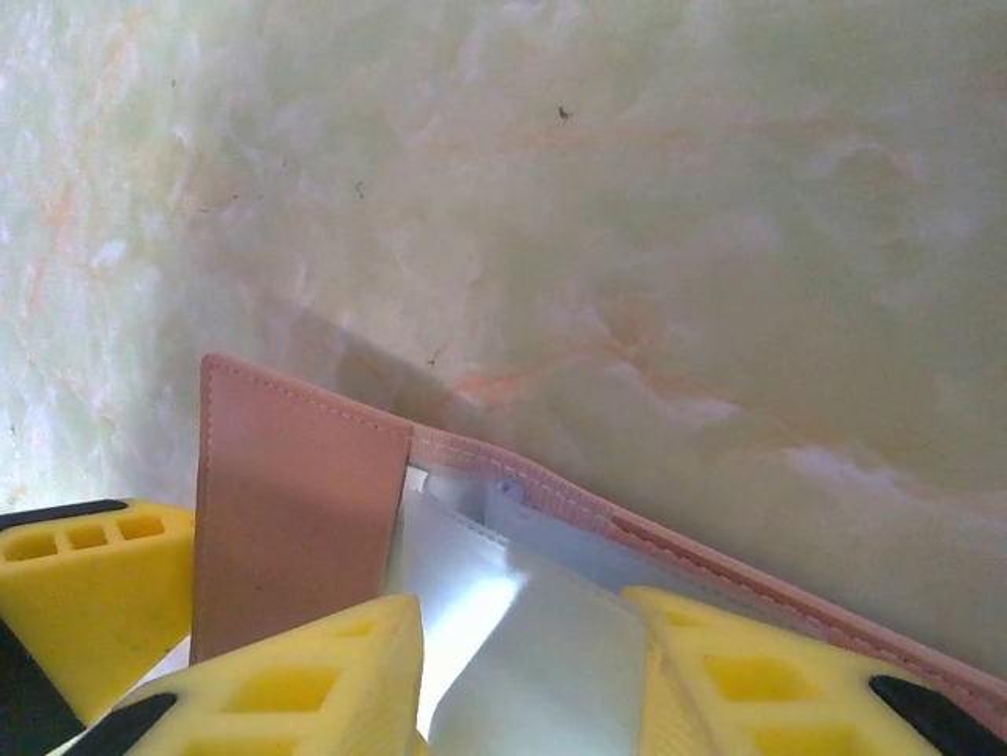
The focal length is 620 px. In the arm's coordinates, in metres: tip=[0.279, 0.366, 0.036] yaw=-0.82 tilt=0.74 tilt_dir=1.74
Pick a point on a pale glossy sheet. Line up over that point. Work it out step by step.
Pale glossy sheet: pixel (472, 599)
Where the gripper would land: (575, 585)
Gap right in the picture ~ -0.022 m
Gap up in the picture ~ -0.007 m
Picture right, in the arm's axes = (cos(yaw), sin(yaw)) = (cos(-0.82), sin(-0.82)) = (0.682, -0.731)
Picture up, in the arm's axes = (-sin(yaw), cos(yaw)) = (0.731, 0.682)
Move = gap right * picture right + gap up * picture up = -0.022 * (0.682, -0.731) + (-0.007) * (0.731, 0.682) = (-0.020, 0.011) m
New position = tip + move = (0.279, 0.366) + (-0.020, 0.011) = (0.259, 0.377) m
Length of the move = sqrt((-0.020)**2 + 0.011**2) = 0.023 m
Lined up already (within 0.02 m)? 0.023 >= 0.02, so no
